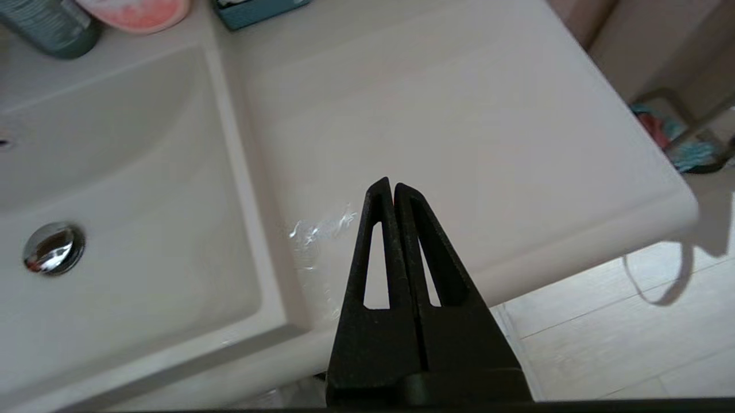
- point column 360, row 101 z distance from camera (millimeters): 422
- camera-to-point column 221, row 80 distance (millimeters): 370
- depth diff point column 151, row 291 - point column 284, row 301 (millimeters): 122
- depth to point column 383, row 58 (millimeters): 440
- point column 414, row 47 z-depth (millimeters): 440
- point column 164, row 32 distance from lens (millimeters): 429
- point-to-point distance point column 383, row 58–point column 151, row 291 (millimeters): 380
